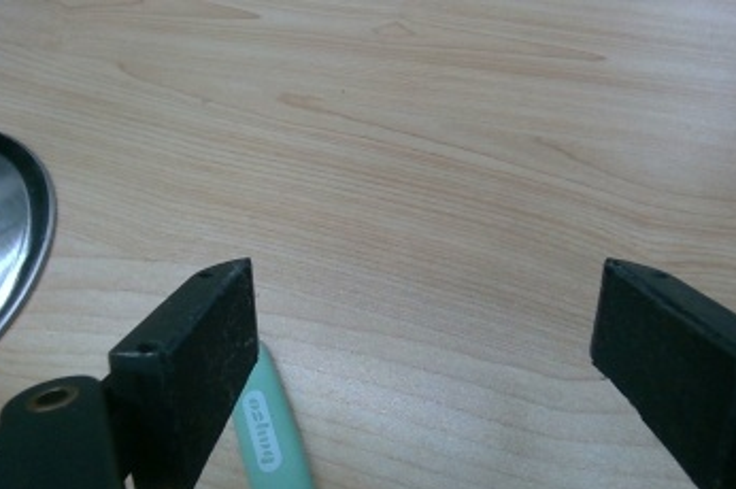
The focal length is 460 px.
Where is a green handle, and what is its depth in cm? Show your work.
Location: (271, 424)
Opposite edges: (239, 439), (296, 424)
Size in pixels = sqrt((296 - 239)^2 + (439 - 424)^2) = 59 px
Physical size: about 1.7 cm
Distance from the camera = focal length * physical size / size in pixels = 460 * 1.7 / 59 = 13.3 cm
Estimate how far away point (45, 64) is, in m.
0.237
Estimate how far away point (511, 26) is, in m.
0.233
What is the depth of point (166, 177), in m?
0.198
